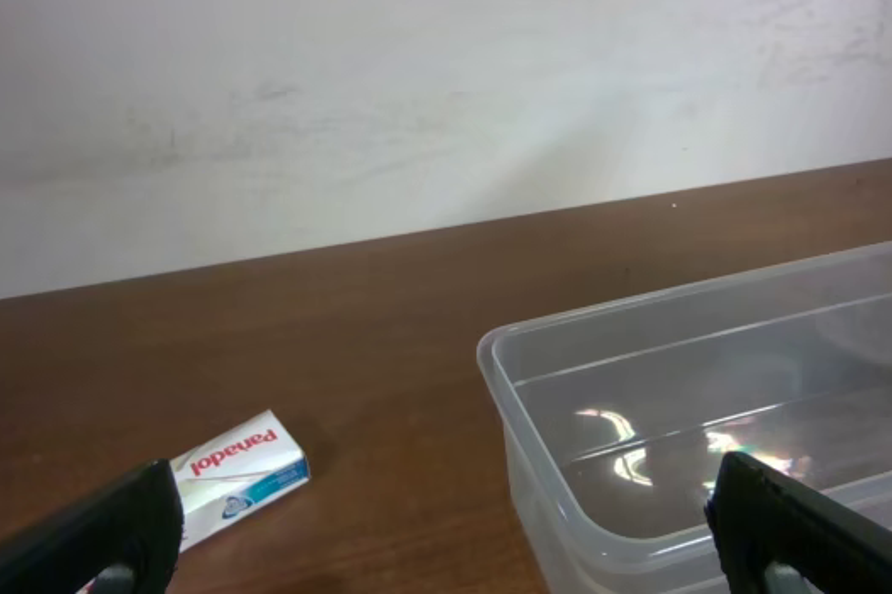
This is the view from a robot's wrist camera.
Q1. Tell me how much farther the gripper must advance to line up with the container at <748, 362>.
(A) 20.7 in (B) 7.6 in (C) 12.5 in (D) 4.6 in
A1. B

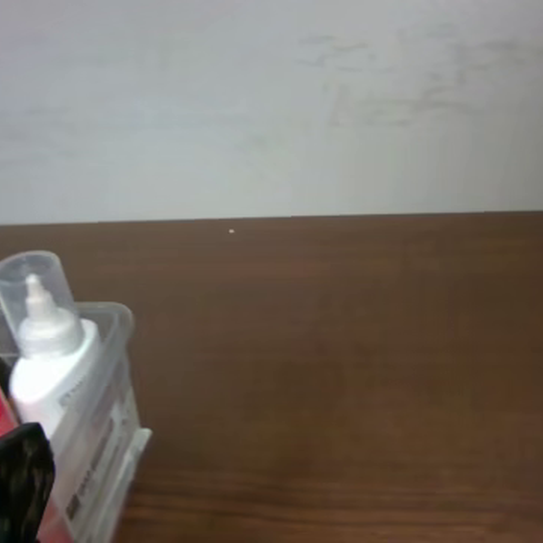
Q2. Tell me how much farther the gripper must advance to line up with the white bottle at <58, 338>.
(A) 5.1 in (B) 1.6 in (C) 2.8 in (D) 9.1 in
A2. A

